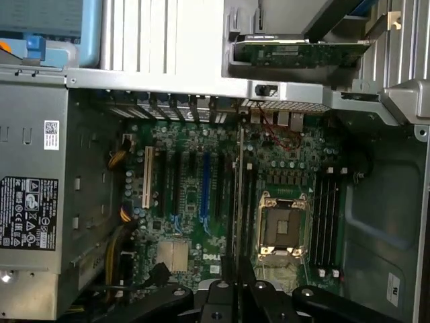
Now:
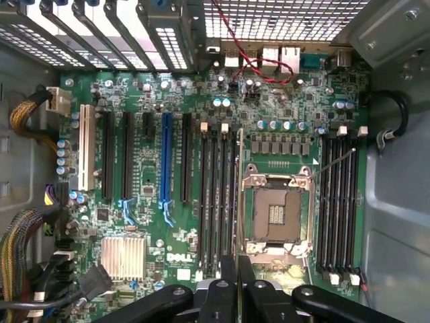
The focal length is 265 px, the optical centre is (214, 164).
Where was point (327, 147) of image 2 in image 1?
[319, 179]
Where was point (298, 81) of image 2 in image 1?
[301, 134]
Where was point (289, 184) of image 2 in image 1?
[292, 206]
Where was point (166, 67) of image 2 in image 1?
[208, 120]
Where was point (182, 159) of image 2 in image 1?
[217, 186]
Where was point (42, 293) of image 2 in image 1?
[122, 281]
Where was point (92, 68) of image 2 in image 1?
[153, 119]
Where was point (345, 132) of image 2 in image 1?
[331, 171]
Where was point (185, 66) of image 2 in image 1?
[222, 122]
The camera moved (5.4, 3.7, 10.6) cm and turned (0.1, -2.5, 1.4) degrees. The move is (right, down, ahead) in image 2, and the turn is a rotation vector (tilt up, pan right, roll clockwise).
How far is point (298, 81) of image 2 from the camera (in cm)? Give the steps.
Match in image 1: (301, 134)
Lens distortion: small
Without the rotation = (301, 134) rotated by (-0.1, 2.5, -1.4) degrees = (313, 132)
Shift in y = 132 - 81 = 51 px
Pixels from centre = 132 - 164 = -32 px
Depth = (focal length · move down - pixels from centre · move ahead) / shift = (265 · 3.7 - (-32) · 10.6) / 51 = (980.5 - (-339.2)) / 51 = 1319.7 / 51 = 25.9 cm
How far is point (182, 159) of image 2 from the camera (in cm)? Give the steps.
Match in image 1: (217, 186)
Lens distortion: small
Without the rotation = (217, 186) rotated by (-0.1, 2.5, -1.4) degrees = (229, 186)
Shift in x = 229 - 182 = 47 px
Pixels from centre = 229 - 214 = 15 px
Depth = (focal length · move right - pixels from centre · move ahead) / shift = (265 · 5.4 - 15 · 10.6) / 47 = (1431 - 159) / 47 = 1272 / 47 = 27.1 cm
